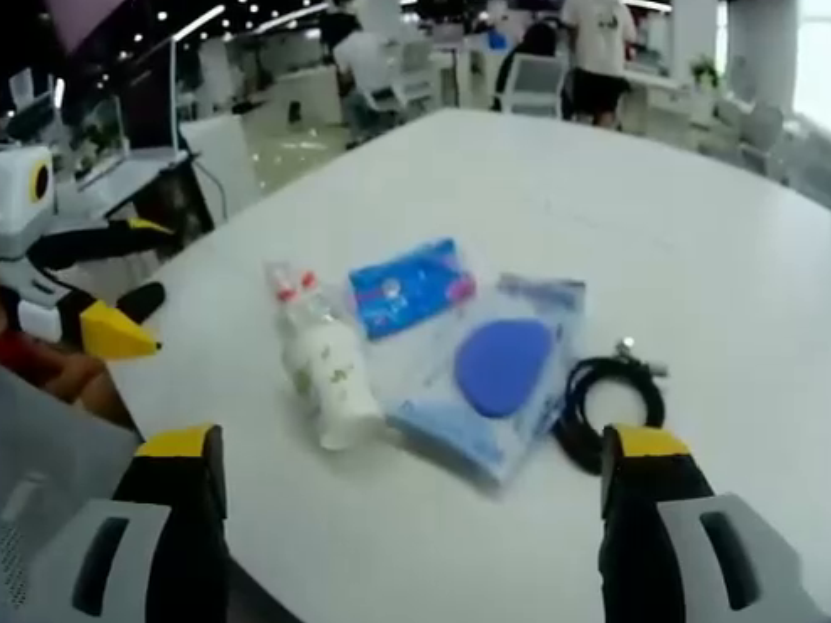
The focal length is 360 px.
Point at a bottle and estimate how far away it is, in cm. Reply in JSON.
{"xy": [325, 366], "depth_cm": 25.1}
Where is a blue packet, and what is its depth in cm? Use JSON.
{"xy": [411, 288], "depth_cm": 37.2}
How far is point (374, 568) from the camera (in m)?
0.177
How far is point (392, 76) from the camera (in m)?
2.673
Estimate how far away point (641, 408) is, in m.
0.243
